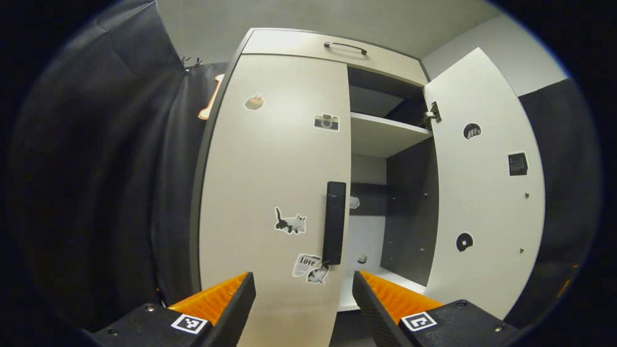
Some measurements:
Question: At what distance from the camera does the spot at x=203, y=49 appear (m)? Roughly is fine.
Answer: ~0.82 meters

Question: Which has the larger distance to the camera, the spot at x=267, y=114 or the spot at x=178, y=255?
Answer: the spot at x=178, y=255

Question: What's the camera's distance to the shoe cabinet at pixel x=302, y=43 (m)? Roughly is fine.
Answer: ~0.40 meters

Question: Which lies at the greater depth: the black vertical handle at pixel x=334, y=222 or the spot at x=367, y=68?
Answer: the spot at x=367, y=68

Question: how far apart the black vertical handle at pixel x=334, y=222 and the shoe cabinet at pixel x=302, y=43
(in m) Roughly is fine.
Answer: ~0.47 meters

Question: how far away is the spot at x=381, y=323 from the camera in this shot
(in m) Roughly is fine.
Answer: ~0.07 meters

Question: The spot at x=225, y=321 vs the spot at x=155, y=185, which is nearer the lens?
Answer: the spot at x=225, y=321

